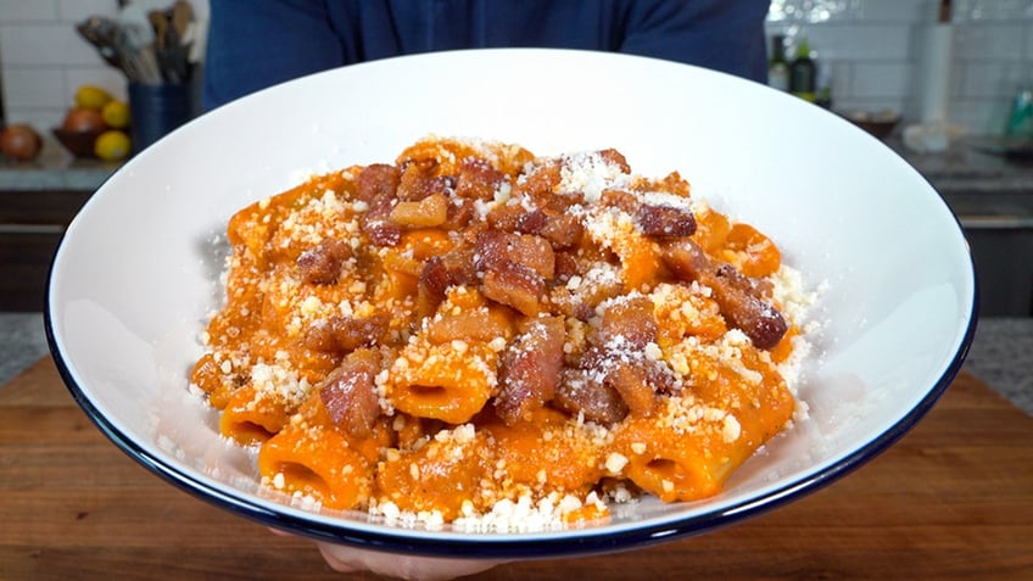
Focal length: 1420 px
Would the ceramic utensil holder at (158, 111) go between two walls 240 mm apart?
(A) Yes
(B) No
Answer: A
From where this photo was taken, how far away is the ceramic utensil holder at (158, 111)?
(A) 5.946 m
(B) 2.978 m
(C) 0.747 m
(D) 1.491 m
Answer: B
